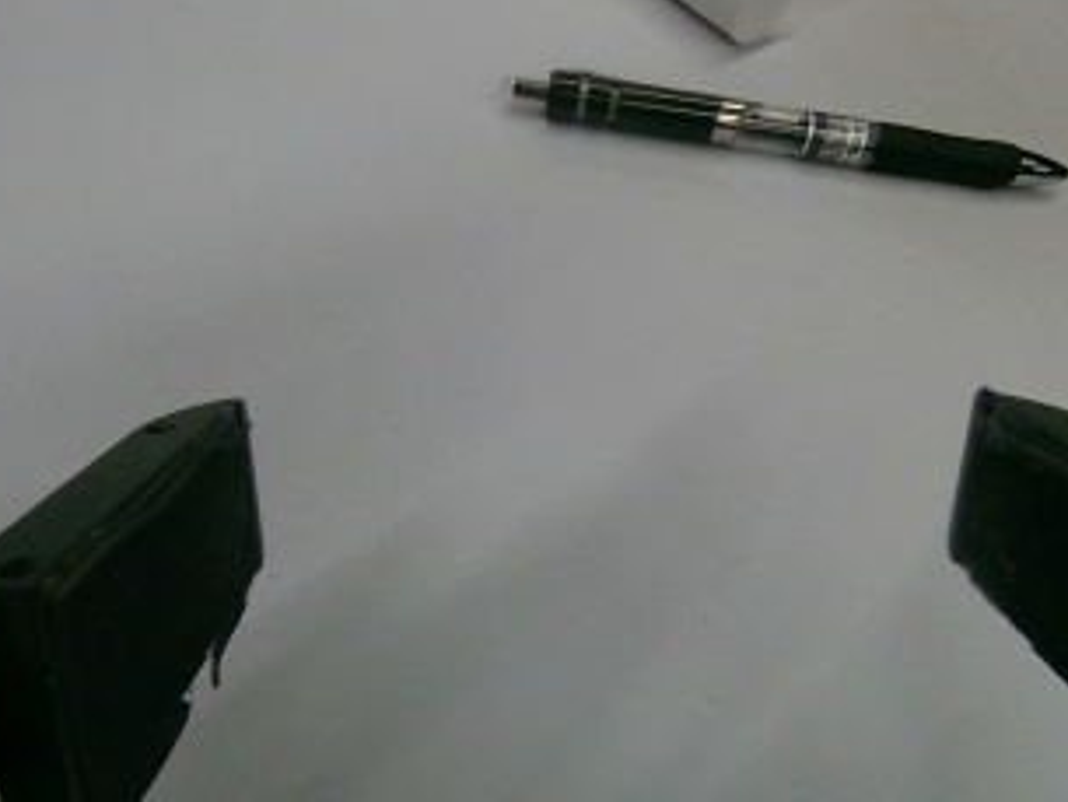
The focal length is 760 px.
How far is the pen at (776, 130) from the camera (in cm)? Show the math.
Actual span ≈ 14.9 cm
Endpoints: (512, 86), (1061, 179)
Apparent span = √((1061 − 512)² + (179 − 86)²) = 557 px
Depth = focal length × actual span / apparent span = 760 × 14.9 / 557 = 20.3 cm
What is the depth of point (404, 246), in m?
0.168
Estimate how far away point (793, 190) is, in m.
0.194
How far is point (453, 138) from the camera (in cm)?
18.9
